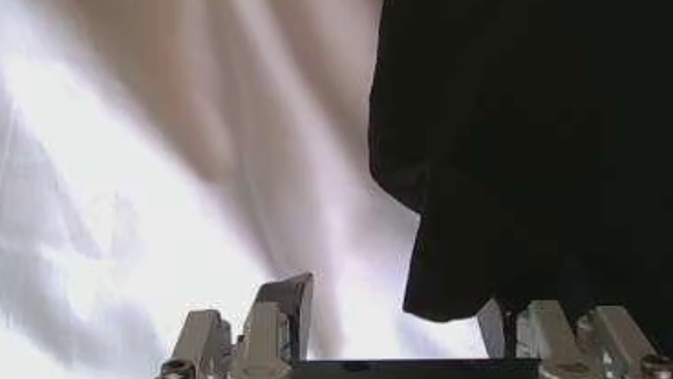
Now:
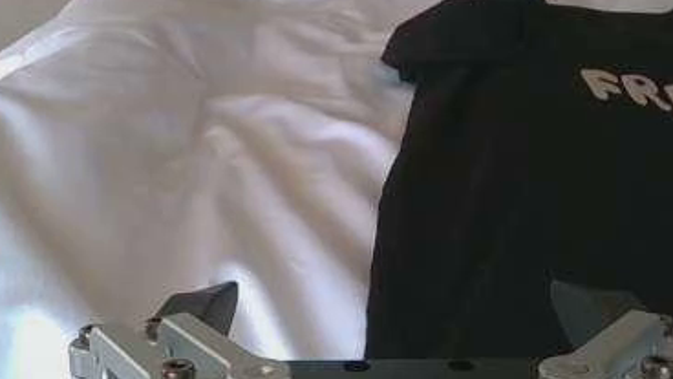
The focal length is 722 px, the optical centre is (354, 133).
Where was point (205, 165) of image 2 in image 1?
out of view
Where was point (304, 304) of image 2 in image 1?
[309, 14]
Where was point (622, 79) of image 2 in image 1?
out of view
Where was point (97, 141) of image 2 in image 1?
out of view
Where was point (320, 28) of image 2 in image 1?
out of view
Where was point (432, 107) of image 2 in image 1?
out of view
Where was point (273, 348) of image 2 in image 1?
[273, 57]
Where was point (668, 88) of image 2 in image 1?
out of view
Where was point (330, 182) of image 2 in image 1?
out of view
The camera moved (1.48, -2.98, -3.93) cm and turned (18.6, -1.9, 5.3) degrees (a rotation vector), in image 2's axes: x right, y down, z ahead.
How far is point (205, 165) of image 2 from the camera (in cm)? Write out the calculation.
Same point in image 1: out of view, so can't triangulate
Depth: about 43.4 cm
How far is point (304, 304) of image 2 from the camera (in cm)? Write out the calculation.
Same point in image 1: (309, 14)
Lens distortion: small
Corrected for the turn = (309, 14) rotated by (-18.6, 1.9, -5.3) degrees = (333, 254)
Shift in y = 254 - 304 = -50 px
Pixels from centre = 254 - 133 = 121 px
Depth = (focal length * move down - pixels from centre * move ahead) / shift = (722 * (-2.98) - 121 * (-3.93)) / (-50) = (-2151.56 - (-475.53)) / (-50) = -1676.03 / (-50) = 33.5 cm
